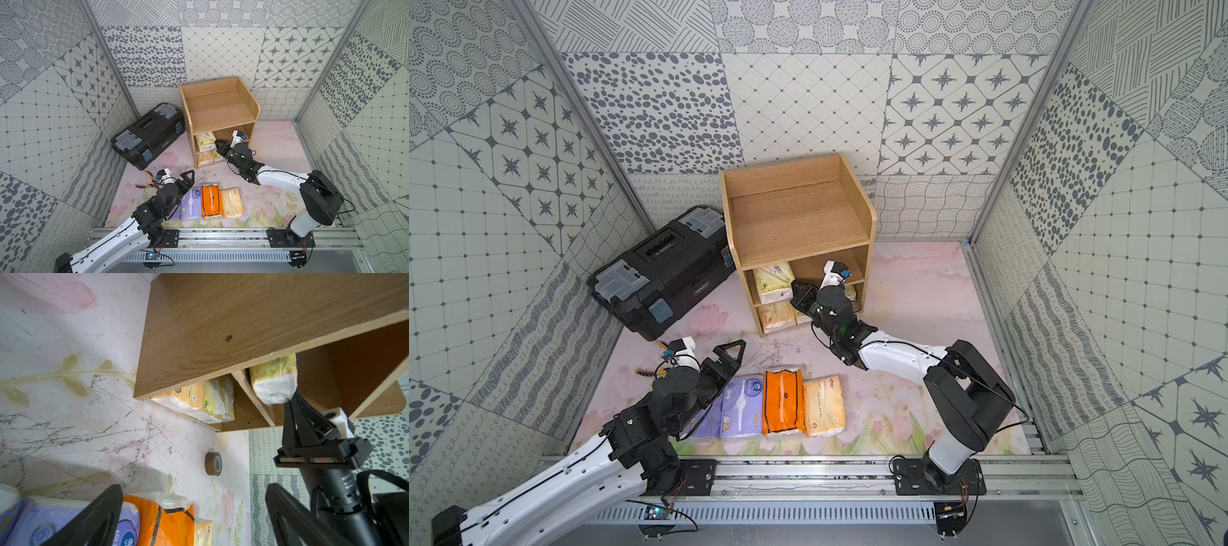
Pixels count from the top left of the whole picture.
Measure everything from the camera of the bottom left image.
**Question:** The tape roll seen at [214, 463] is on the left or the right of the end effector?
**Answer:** right

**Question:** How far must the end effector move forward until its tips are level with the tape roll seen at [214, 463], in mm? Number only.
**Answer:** 230

